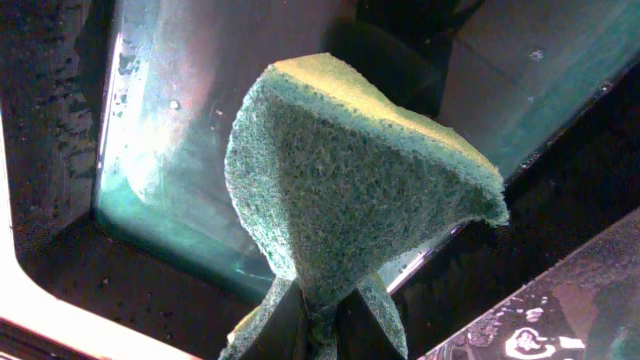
<question>Range to the spot at (180,84)? A rough figure will do. Reply in plain English.</question>
<answer>The spot at (180,84) sits about 13cm away.</answer>
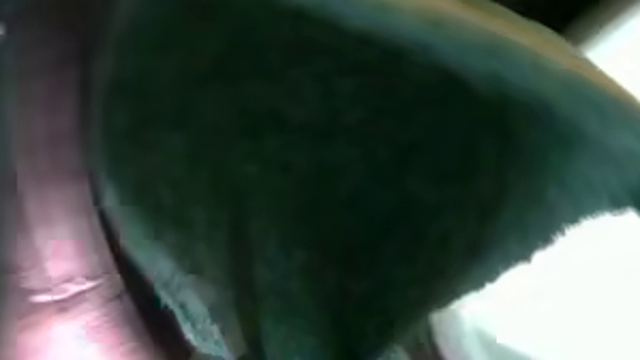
<question>Range to the spot at (22,253)? A rough figure will do. Reply in plain English.</question>
<answer>The spot at (22,253) sits about 18cm away.</answer>
